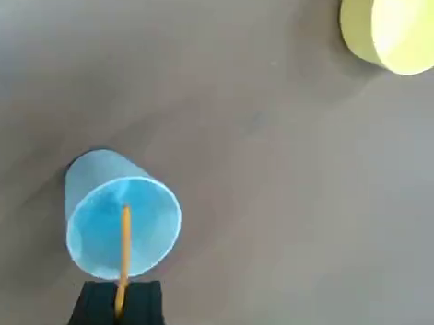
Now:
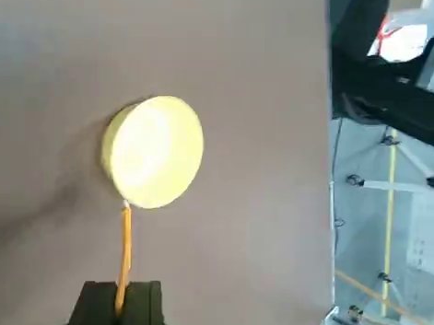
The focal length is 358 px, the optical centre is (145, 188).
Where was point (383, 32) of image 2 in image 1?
out of view
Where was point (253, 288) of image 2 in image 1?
out of view
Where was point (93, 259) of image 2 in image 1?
[315, 150]
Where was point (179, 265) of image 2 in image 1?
[402, 166]
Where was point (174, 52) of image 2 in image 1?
out of view
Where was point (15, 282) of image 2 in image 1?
[238, 170]
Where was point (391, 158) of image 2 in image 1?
out of view
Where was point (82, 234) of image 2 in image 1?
[307, 118]
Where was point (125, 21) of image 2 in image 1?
out of view
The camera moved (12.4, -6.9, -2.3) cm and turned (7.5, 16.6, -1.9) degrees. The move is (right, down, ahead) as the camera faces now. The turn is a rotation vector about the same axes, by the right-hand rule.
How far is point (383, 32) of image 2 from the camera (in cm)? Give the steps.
Same point in image 1: out of view, so can't triangulate
Estimated depth: about 190.1 cm
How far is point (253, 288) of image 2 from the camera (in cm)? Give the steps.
Same point in image 1: out of view, so can't triangulate
Estimated depth: about 63.9 cm
